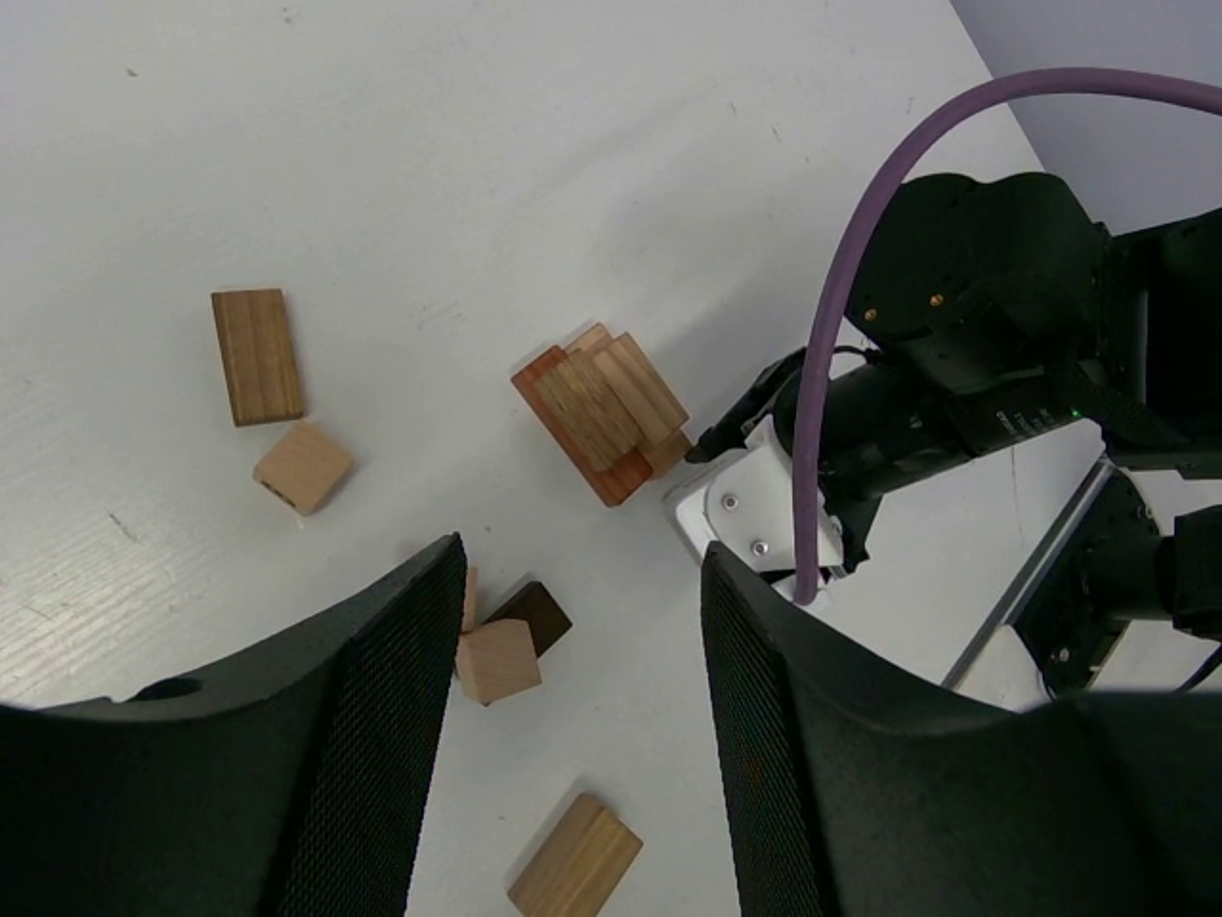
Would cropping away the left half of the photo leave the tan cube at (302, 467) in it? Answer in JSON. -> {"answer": "no"}
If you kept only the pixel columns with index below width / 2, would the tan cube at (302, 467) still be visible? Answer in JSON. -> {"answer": "yes"}
